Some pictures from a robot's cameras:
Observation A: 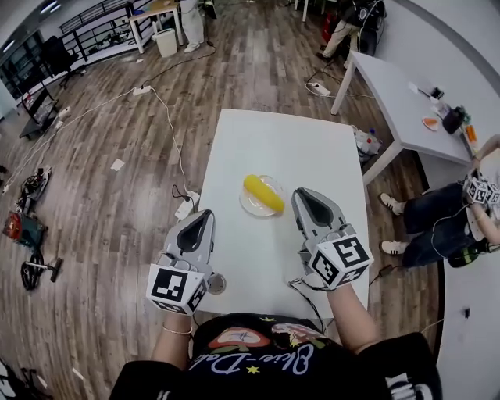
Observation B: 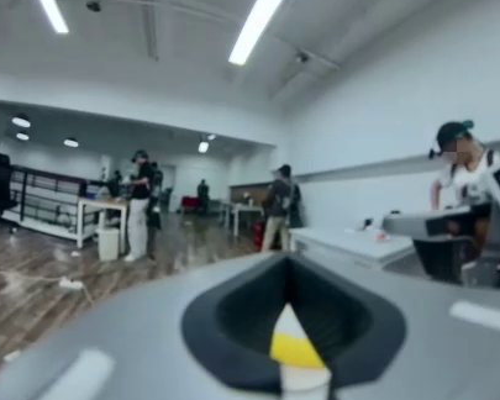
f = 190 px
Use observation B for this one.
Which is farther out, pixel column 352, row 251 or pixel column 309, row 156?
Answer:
pixel column 309, row 156
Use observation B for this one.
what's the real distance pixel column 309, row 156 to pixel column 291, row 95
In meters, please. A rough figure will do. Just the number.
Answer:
1.5
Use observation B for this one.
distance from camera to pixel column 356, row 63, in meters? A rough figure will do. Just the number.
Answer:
1.9
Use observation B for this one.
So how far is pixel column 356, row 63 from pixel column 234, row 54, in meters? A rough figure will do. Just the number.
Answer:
1.7
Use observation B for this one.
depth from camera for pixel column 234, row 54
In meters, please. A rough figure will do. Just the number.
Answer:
2.0
